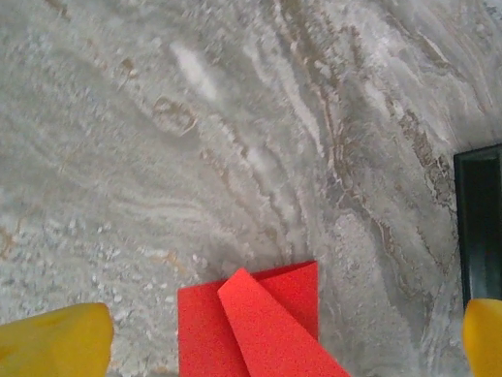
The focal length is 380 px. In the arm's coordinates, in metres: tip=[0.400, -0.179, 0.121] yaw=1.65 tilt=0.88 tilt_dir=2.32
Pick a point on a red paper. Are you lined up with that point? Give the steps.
Red paper: pixel (296, 375)
Where the gripper would land if lowered vertically: (127, 269)
Error right in the image ≈ 0.084 m
Error up in the image ≈ -0.065 m
Image right, in the arm's axes = (cos(yaw), sin(yaw)) = (cos(1.65), sin(1.65)) = (-0.079, 0.997)
Image up, in the arm's axes = (-sin(yaw), cos(yaw)) = (-0.997, -0.079)
Move = error right * image right + error up * image up = 0.084 * (-0.079, 0.997) + (-0.065) * (-0.997, -0.079) = (0.058, 0.089) m
New position = tip + move = (0.400, -0.179) + (0.058, 0.089) = (0.458, -0.090) m
Length of the move = sqrt(0.058^2 + 0.089^2) = 0.106 m
Lined up (within 0.02 m)? 0.106 >= 0.02, so no
